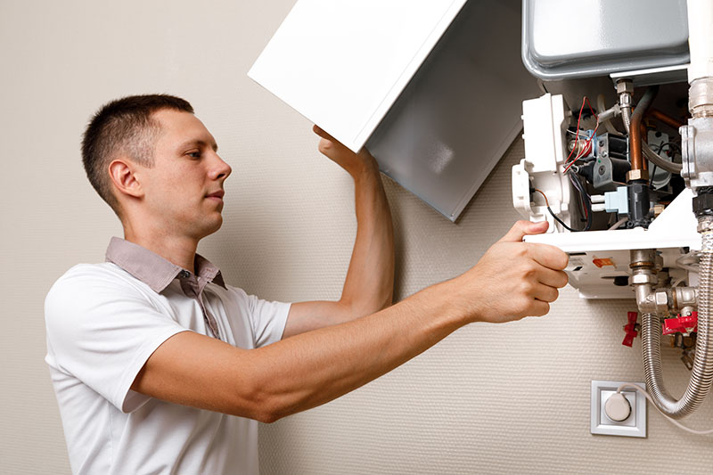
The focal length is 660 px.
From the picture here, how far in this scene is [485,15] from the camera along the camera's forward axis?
104cm

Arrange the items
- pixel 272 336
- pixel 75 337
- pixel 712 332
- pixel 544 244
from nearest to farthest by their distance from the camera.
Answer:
pixel 712 332 → pixel 544 244 → pixel 75 337 → pixel 272 336

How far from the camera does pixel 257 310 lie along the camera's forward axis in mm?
1376

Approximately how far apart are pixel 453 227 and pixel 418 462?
0.47 metres

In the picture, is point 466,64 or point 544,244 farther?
point 466,64

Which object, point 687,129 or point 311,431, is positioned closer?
point 687,129

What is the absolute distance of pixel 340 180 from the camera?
1466mm

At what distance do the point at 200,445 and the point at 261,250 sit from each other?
53cm

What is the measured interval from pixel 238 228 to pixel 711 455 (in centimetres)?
107

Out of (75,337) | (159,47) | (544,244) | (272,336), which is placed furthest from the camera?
(159,47)

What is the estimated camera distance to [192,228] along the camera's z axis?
125 cm

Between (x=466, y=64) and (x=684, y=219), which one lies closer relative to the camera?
(x=684, y=219)

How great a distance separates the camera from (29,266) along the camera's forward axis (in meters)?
1.81

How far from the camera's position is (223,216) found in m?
1.60

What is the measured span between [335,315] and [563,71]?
2.26 feet

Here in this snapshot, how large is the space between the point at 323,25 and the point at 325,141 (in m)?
0.31

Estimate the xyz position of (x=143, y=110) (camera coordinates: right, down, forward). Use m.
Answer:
(-0.43, -0.25, 1.31)

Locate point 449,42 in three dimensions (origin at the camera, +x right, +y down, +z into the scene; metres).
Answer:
(0.15, -0.31, 1.03)

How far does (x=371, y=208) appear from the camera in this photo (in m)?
1.33

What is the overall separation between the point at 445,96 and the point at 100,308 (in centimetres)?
65

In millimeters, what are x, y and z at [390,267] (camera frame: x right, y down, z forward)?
(69, 61, 1331)

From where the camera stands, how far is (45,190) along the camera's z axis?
182cm

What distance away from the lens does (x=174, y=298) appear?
3.96ft
